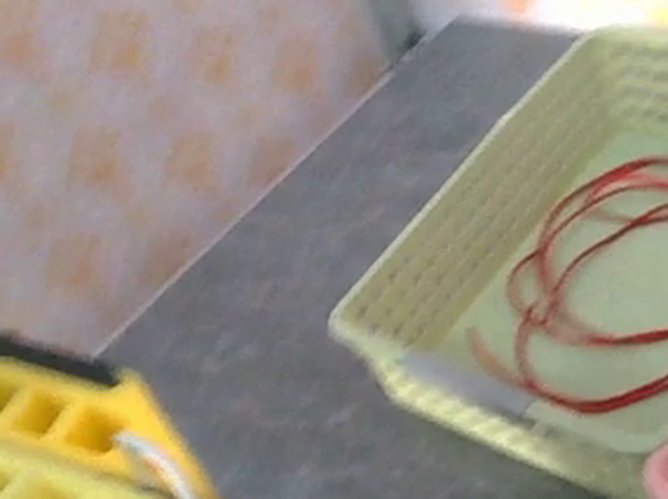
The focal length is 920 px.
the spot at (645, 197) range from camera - 611mm
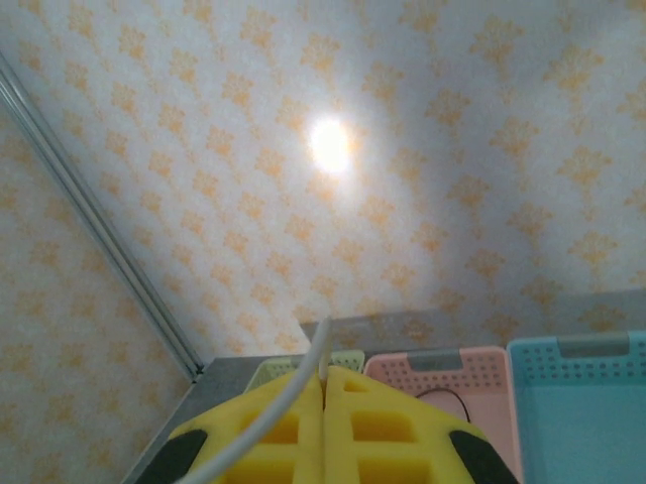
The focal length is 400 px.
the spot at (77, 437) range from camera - 726mm
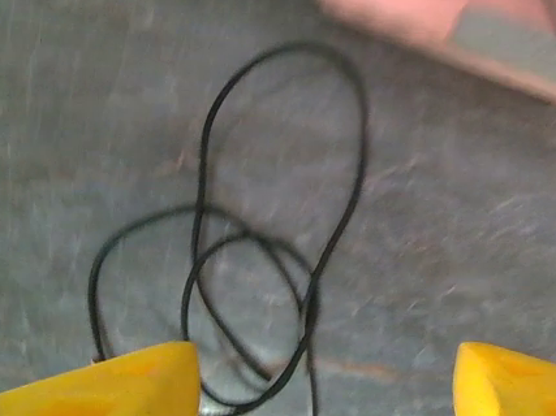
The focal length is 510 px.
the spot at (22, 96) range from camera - 256mm
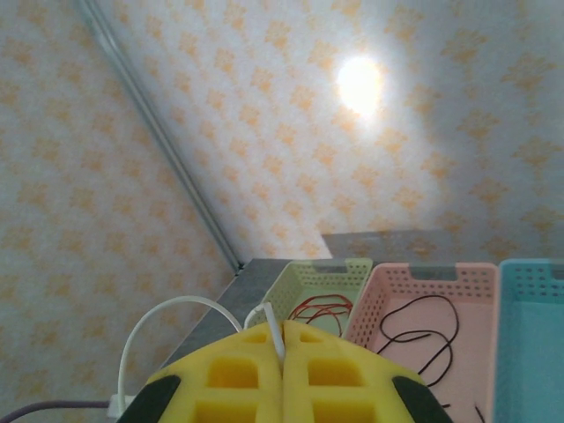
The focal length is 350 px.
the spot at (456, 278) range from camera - 589mm
